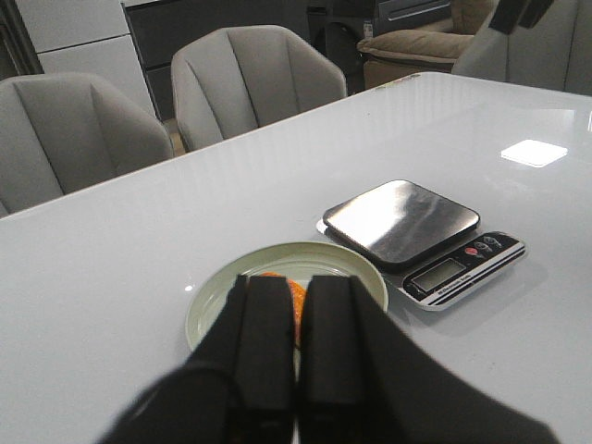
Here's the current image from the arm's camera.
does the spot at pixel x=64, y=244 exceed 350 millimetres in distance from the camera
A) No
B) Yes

B

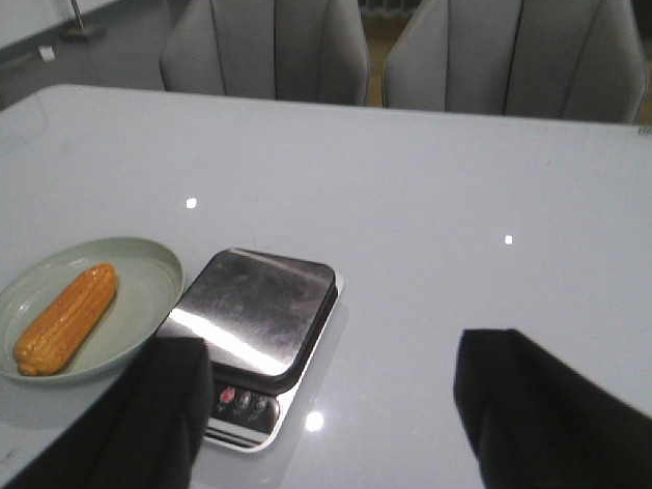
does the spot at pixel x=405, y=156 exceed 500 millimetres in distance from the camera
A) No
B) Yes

B

